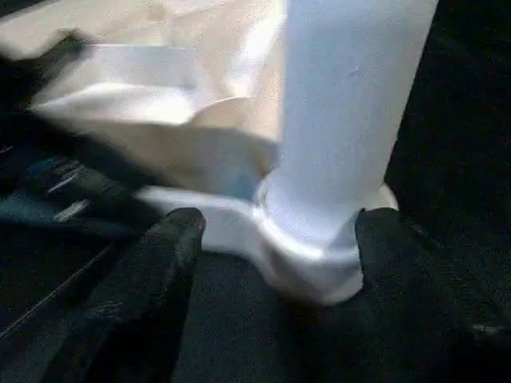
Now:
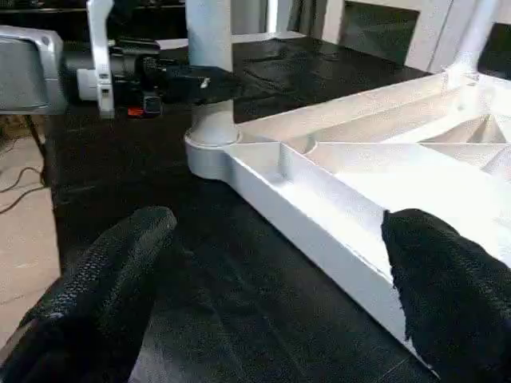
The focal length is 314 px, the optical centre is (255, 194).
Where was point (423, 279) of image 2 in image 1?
on the gripper
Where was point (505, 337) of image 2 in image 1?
on the gripper
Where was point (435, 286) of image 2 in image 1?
on the gripper
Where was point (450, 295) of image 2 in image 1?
on the gripper
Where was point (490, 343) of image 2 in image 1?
on the gripper
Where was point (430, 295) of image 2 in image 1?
on the gripper
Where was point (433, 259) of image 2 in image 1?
on the gripper
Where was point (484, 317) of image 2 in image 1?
on the gripper
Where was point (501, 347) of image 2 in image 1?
on the gripper
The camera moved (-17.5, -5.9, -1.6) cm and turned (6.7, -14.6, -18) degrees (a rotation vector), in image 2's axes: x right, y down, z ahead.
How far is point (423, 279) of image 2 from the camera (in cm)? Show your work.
In image 1: it moves with the camera, so can't triangulate
Depth by eye ≈ 7.0 cm
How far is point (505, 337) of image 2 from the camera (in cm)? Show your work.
In image 1: it moves with the camera, so can't triangulate
Depth by eye ≈ 5.2 cm
